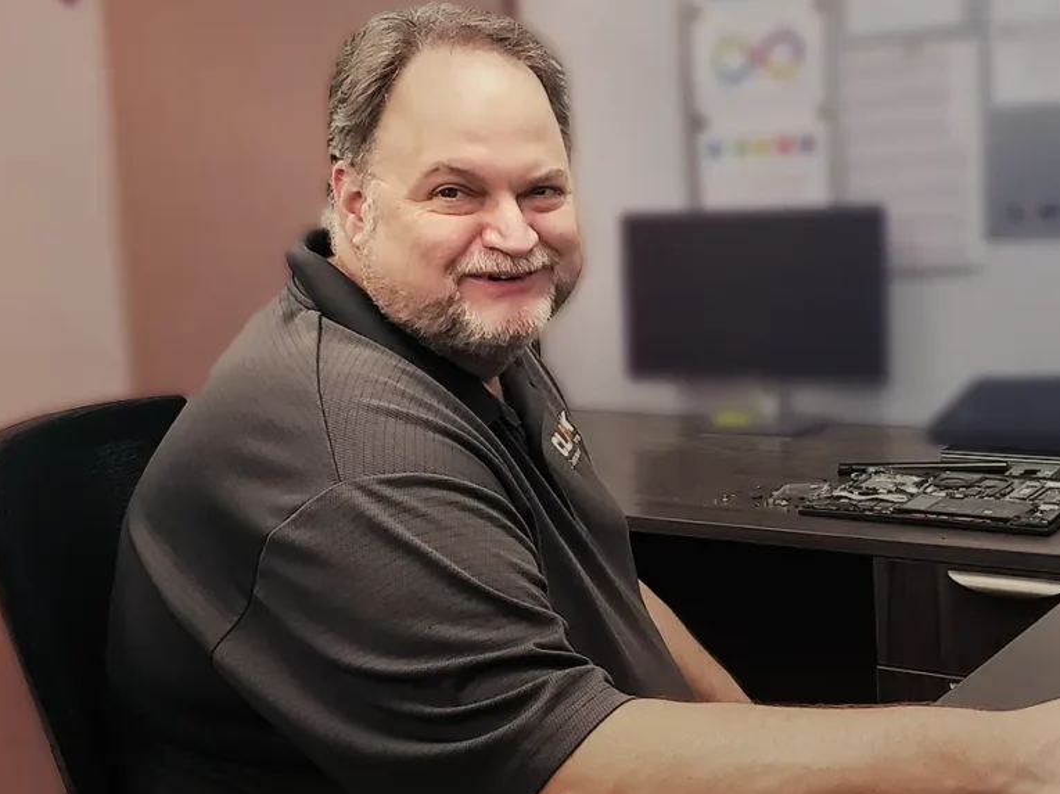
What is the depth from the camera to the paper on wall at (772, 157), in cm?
257.8
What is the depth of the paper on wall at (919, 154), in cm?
242.0
